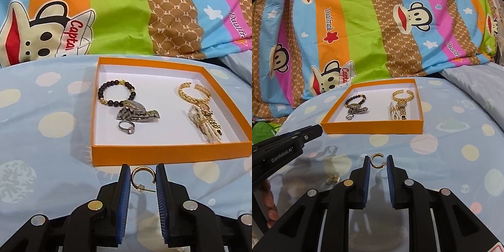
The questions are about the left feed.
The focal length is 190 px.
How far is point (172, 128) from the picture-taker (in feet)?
0.807

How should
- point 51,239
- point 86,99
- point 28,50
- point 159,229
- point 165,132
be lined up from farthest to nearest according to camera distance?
1. point 28,50
2. point 86,99
3. point 165,132
4. point 159,229
5. point 51,239

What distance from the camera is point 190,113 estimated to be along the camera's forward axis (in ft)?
0.876

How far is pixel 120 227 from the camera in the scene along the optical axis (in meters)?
0.072

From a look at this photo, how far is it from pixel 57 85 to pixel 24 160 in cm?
14.5

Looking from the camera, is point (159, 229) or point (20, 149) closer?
point (159, 229)

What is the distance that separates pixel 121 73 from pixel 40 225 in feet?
1.006

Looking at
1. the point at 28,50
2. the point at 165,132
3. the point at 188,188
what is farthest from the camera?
the point at 28,50

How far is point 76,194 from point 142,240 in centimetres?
7.2

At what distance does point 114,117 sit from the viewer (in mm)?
249

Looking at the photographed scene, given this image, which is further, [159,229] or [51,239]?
[159,229]

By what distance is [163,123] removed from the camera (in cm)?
25.2

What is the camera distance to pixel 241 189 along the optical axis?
179mm

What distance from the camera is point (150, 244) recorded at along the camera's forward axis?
0.137 m

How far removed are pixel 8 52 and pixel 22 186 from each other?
288 millimetres

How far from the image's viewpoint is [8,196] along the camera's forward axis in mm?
151

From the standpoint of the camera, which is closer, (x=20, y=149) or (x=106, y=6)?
(x=20, y=149)

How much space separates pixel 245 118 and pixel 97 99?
0.215 meters

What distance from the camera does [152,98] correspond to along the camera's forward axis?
292 millimetres

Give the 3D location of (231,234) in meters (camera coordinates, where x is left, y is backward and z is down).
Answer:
(-0.043, -0.061, 0.047)

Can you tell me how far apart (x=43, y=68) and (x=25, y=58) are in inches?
2.30

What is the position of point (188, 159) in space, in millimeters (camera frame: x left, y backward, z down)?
(-68, -199, 37)

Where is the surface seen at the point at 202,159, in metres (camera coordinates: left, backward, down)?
(-0.087, -0.203, 0.039)
